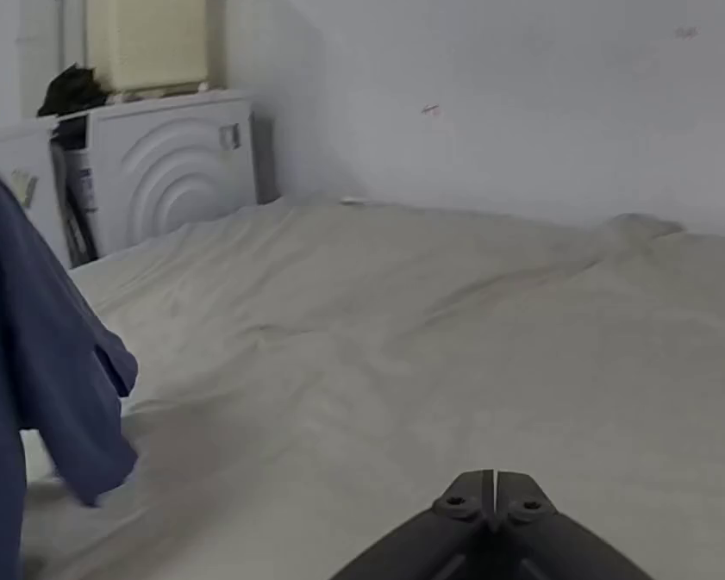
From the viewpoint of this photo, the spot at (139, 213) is 125.4 cm away.
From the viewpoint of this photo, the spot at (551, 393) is 46.5 cm away.
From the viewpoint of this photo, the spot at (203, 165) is 139.1 cm away.
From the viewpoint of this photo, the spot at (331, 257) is 91.5 cm away.
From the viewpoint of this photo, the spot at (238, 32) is 161.3 cm away.
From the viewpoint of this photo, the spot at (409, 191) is 137.0 cm away.
